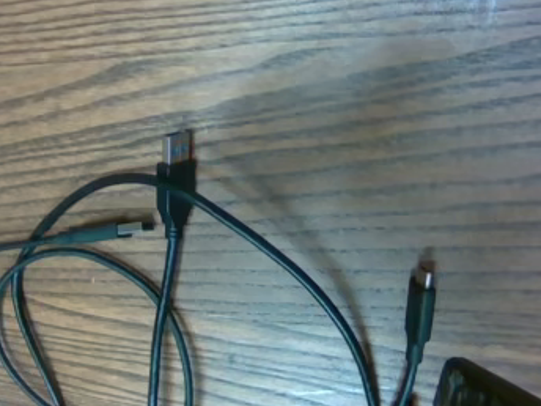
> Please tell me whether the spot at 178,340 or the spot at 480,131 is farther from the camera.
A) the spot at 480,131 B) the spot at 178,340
B
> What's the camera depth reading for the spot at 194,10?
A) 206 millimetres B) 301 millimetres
A
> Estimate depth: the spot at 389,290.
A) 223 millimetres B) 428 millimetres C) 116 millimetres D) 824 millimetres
A
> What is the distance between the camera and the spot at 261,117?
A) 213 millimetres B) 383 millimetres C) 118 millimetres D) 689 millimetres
A
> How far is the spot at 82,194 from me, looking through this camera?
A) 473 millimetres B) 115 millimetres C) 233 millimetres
C
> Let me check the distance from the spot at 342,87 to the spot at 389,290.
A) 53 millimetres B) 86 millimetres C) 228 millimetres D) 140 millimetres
B
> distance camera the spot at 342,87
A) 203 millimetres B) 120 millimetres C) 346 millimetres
A
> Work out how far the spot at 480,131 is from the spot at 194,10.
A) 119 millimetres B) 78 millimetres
A
